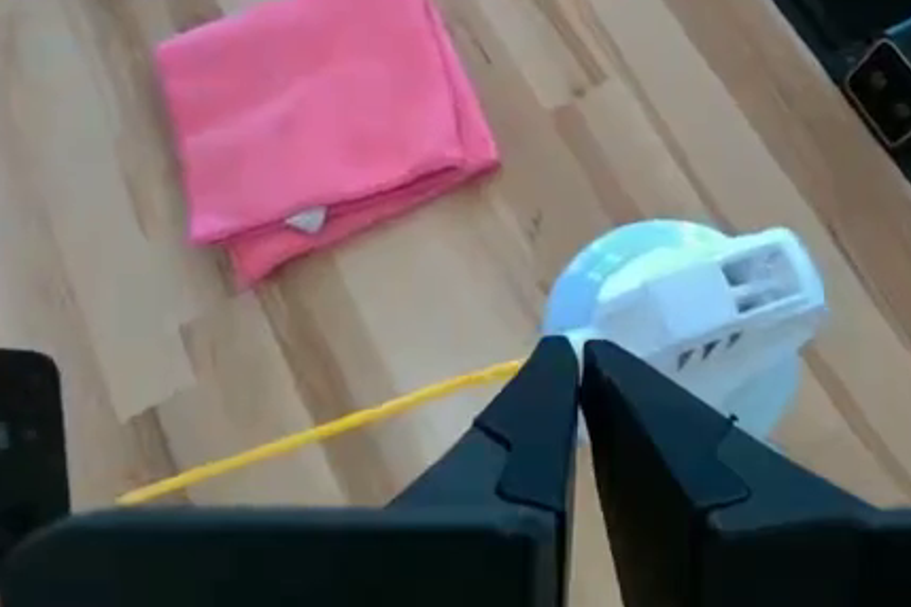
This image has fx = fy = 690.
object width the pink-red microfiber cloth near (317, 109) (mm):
161
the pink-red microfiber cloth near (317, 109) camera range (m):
0.374
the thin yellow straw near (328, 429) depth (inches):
13.0
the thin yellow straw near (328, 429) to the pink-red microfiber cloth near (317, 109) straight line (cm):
17.0
